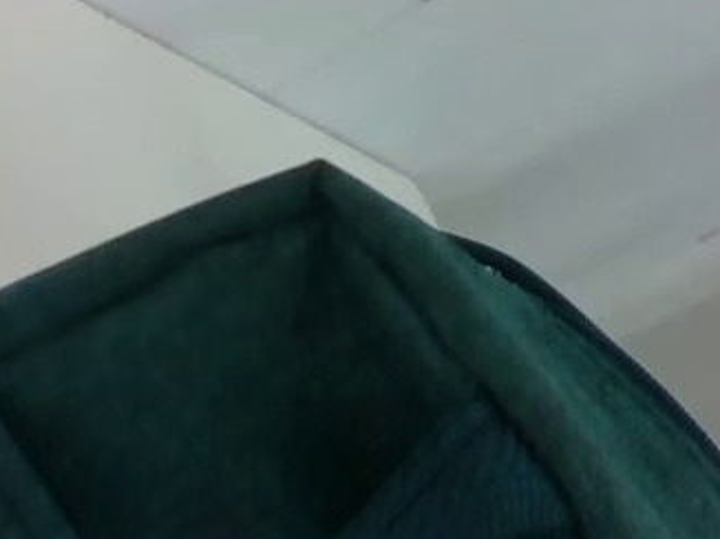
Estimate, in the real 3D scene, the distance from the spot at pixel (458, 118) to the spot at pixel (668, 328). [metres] roughly 0.848 metres
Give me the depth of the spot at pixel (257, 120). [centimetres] roughly 69.1 centimetres
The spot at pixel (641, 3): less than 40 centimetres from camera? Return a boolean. false
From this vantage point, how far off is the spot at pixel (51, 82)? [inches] roughly 20.1 inches
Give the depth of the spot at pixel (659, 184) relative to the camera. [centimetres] roughly 109.1 centimetres
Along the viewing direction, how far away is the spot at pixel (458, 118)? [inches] roughly 32.2 inches
